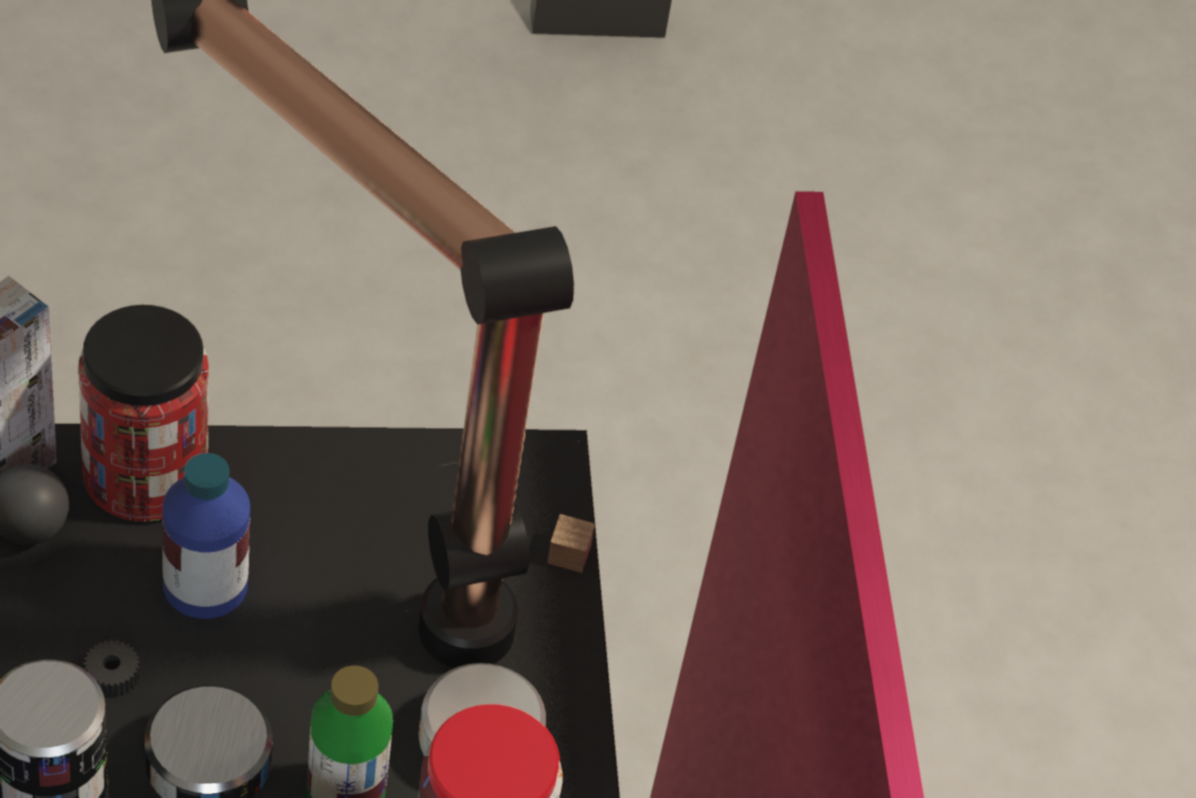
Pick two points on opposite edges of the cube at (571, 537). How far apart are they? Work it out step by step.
Physical size ≈ 3.7 cm
Edges: (564, 567), (577, 519)
Apparent size = √((577 − 564)² + (567 − 519)²) = 50 px
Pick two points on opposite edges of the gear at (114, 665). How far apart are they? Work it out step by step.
Physical size ≈ 3.9 cm
Edges: (98, 644), (131, 688)
Apparent size = √((131 − 98)² + (688 − 644)²) = 55 px
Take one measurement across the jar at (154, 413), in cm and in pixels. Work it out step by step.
Physical size ≈ 8.7 cm
Edges: (80, 413), (207, 413)
Apparent size = 207 − 80 = 127 px
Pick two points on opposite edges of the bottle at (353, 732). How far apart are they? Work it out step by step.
Physical size ≈ 5.2 cm
Edges: (311, 730), (391, 735)
Apparent size = √((391 − 311)² + (735 − 730)²) = 80 px
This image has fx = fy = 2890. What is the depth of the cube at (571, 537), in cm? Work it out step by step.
Depth = focal length × physical size / apparent size = 2890 × 3.7 / 50 = 213.9 cm
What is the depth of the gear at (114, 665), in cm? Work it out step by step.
Depth = focal length × physical size / apparent size = 2890 × 3.9 / 55 = 204.9 cm
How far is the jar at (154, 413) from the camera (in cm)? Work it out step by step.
Depth = focal length × physical size / apparent size = 2890 × 8.7 / 127 = 198.0 cm
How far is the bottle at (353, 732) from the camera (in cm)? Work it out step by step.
Depth = focal length × physical size / apparent size = 2890 × 5.2 / 80 = 187.8 cm
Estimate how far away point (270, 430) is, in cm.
214.1
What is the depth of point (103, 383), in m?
1.97
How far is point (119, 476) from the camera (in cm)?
203.1
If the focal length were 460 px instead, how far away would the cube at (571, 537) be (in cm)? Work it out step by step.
Depth = focal length × physical size / apparent size = 460 × 3.7 / 50 = 34.0 cm
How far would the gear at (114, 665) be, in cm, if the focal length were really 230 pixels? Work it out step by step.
Depth = focal length × physical size / apparent size = 230 × 3.9 / 55 = 16.3 cm
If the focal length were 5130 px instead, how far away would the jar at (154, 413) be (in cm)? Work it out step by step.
Depth = focal length × physical size / apparent size = 5130 × 8.7 / 127 = 351.4 cm
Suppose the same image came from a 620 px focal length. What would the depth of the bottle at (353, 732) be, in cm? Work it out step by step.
Depth = focal length × physical size / apparent size = 620 × 5.2 / 80 = 40.3 cm
